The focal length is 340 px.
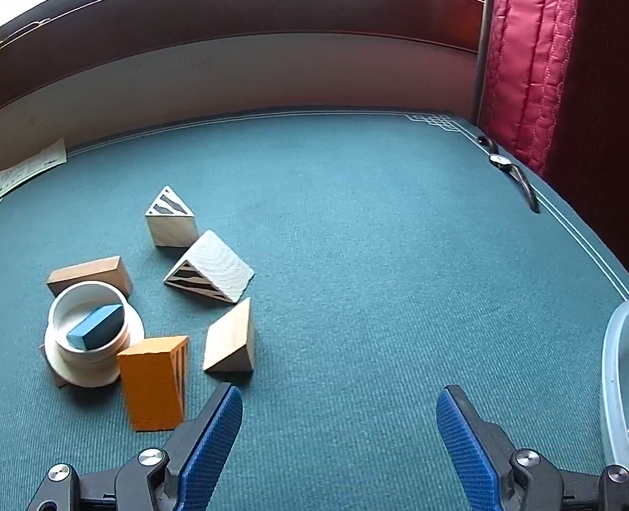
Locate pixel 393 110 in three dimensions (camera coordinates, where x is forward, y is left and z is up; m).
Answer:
(0.509, -0.124, 0.239)

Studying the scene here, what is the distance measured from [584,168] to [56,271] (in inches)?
23.72

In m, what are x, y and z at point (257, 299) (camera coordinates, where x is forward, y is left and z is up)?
(0.210, 0.036, -0.027)

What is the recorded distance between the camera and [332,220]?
0.274m

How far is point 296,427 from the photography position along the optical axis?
0.491ft

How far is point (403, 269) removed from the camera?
0.767ft

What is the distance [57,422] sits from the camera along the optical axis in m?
0.137

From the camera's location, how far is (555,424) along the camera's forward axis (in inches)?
5.57

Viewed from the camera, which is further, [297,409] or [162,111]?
[162,111]

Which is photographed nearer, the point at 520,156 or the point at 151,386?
the point at 151,386

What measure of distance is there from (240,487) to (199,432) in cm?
7.2

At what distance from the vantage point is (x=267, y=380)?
169 mm

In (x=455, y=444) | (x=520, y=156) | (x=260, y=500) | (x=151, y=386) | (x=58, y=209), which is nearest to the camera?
(x=455, y=444)

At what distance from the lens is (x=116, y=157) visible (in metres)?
0.381

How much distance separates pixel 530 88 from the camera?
1.173 feet

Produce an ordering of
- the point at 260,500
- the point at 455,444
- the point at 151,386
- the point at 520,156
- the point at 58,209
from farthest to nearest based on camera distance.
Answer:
the point at 520,156
the point at 58,209
the point at 151,386
the point at 260,500
the point at 455,444

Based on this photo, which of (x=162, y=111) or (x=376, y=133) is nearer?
(x=376, y=133)

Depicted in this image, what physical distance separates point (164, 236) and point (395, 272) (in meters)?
0.172

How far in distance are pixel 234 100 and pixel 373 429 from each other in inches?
19.68

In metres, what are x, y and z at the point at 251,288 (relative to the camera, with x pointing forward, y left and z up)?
(0.218, 0.041, -0.021)

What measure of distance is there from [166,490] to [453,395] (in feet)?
0.294

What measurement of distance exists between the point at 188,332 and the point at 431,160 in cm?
32.1

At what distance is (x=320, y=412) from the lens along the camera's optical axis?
0.156 m
